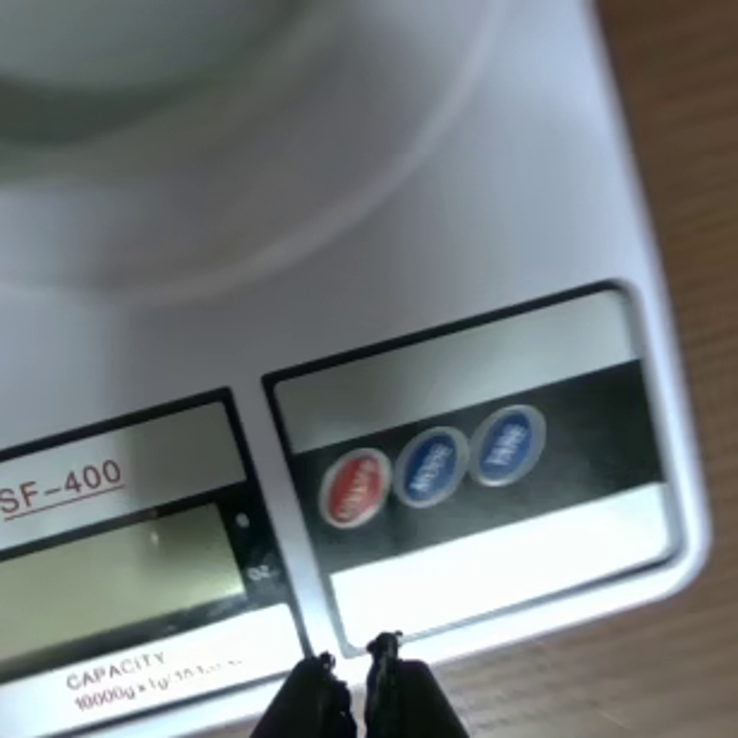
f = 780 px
the TARE button at pixel (432,463) width estimate:
0.5 inches
the TARE button at pixel (432,463) distance from lens:
5.6 inches
